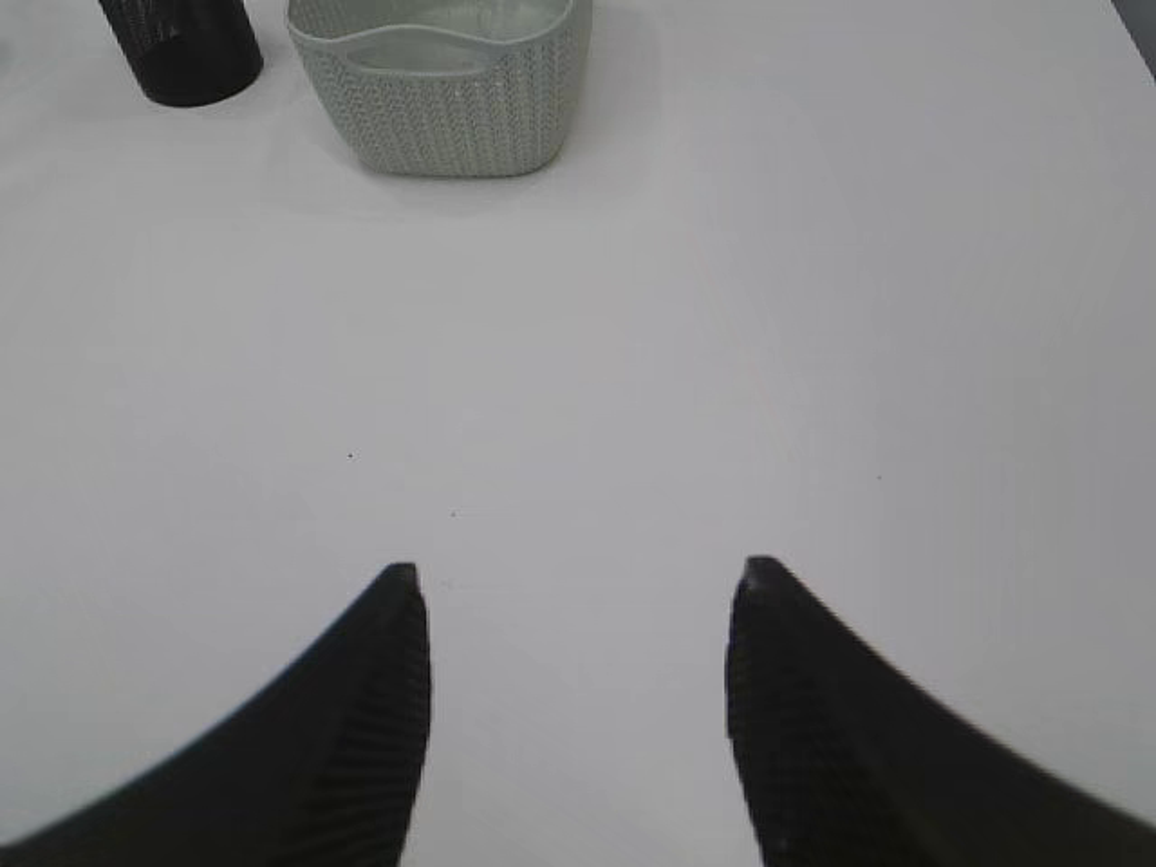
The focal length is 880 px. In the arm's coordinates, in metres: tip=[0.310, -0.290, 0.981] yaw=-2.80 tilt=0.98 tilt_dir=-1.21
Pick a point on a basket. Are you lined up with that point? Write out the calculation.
Basket: pixel (447, 89)
Going straight down, the gripper lands at: (586, 806)
Error right in the image ≈ -0.062 m
Error up in the image ≈ 0.328 m
Image right, in the arm's axes = (cos(yaw), sin(yaw)) = (cos(-2.80), sin(-2.80)) = (-0.942, -0.335)
Image up, in the arm's axes = (-sin(yaw), cos(yaw)) = (0.335, -0.942)
Move = error right × image right + error up × image up = -0.062 × (-0.942, -0.335) + 0.328 × (0.335, -0.942) = (0.168, -0.288) m
New position = tip + move = (0.310, -0.290) + (0.168, -0.288) = (0.478, -0.578) m
Length of the move = √(0.168² + (-0.288)²) = 0.333 m
Lined up (within 0.02 m)? 0.333 ≥ 0.02, so no
